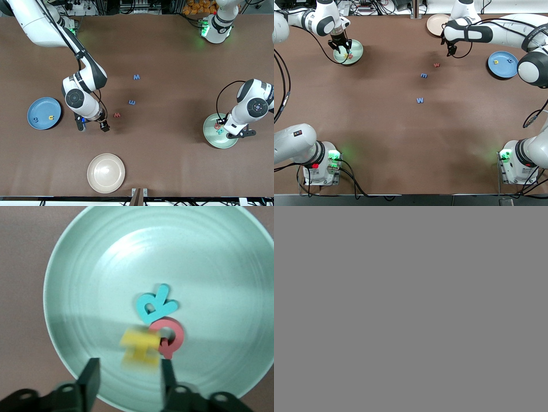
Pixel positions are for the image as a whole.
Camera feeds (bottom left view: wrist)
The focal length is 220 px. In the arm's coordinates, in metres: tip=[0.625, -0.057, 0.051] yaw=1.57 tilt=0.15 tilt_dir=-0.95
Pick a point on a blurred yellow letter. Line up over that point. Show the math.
Blurred yellow letter: pixel (141, 346)
Spot straight below the gripper: (138, 354)
Gap right in the image ≈ 0.003 m
Gap up in the image ≈ 0.006 m
Image right, in the arm's axes = (cos(yaw), sin(yaw)) = (cos(1.57), sin(1.57)) = (0.001, 1.000)
Image up, in the arm's axes = (-sin(yaw), cos(yaw)) = (-1.000, 0.001)
Move = gap right × image right + gap up × image up = 0.003 × (0.001, 1.000) + 0.006 × (-1.000, 0.001) = (-0.006, 0.003) m
Goal = tip + move = (0.625, -0.057) + (-0.006, 0.003) = (0.619, -0.054) m
Length of the move = √((-0.006)² + 0.003²) = 0.007 m
Lined up to begin with (within 0.02 m)? 0.007 < 0.02, so yes
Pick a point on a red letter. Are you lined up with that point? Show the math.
Red letter: pixel (168, 337)
Spot straight below the gripper: (138, 354)
Gap right in the image ≈ 0.027 m
Gap up in the image ≈ 0.013 m
Image right, in the arm's axes = (cos(yaw), sin(yaw)) = (cos(1.57), sin(1.57)) = (0.001, 1.000)
Image up, in the arm's axes = (-sin(yaw), cos(yaw)) = (-1.000, 0.001)
Move = gap right × image right + gap up × image up = 0.027 × (0.001, 1.000) + 0.013 × (-1.000, 0.001) = (-0.013, 0.027) m
Goal = tip + move = (0.625, -0.057) + (-0.013, 0.027) = (0.612, -0.030) m
Length of the move = √((-0.013)² + 0.027²) = 0.030 m
Lined up (within 0.02 m)? 0.030 ≥ 0.02, so no
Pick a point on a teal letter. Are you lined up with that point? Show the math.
Teal letter: pixel (155, 305)
Spot straight below the gripper: (138, 354)
Gap right in the image ≈ 0.015 m
Gap up in the image ≈ 0.044 m
Image right, in the arm's axes = (cos(yaw), sin(yaw)) = (cos(1.57), sin(1.57)) = (0.001, 1.000)
Image up, in the arm's axes = (-sin(yaw), cos(yaw)) = (-1.000, 0.001)
Move = gap right × image right + gap up × image up = 0.015 × (0.001, 1.000) + 0.044 × (-1.000, 0.001) = (-0.044, 0.015) m
Goal = tip + move = (0.625, -0.057) + (-0.044, 0.015) = (0.581, -0.042) m
Length of the move = √((-0.044)² + 0.015²) = 0.046 m
Lined up (within 0.02 m)? 0.046 ≥ 0.02, so no
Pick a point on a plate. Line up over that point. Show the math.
Plate: pixel (217, 255)
Spot straight below the gripper: (138, 354)
Gap right in the image ≈ 0.068 m
Gap up in the image ≈ 0.086 m
Image right, in the arm's axes = (cos(yaw), sin(yaw)) = (cos(1.57), sin(1.57)) = (0.001, 1.000)
Image up, in the arm's axes = (-sin(yaw), cos(yaw)) = (-1.000, 0.001)
Move = gap right × image right + gap up × image up = 0.068 × (0.001, 1.000) + 0.086 × (-1.000, 0.001) = (-0.086, 0.068) m
Goal = tip + move = (0.625, -0.057) + (-0.086, 0.068) = (0.539, 0.011) m
Length of the move = √((-0.086)² + 0.068²) = 0.110 m
Lined up to begin with (within 0.02 m)? 0.110 ≥ 0.02, so no
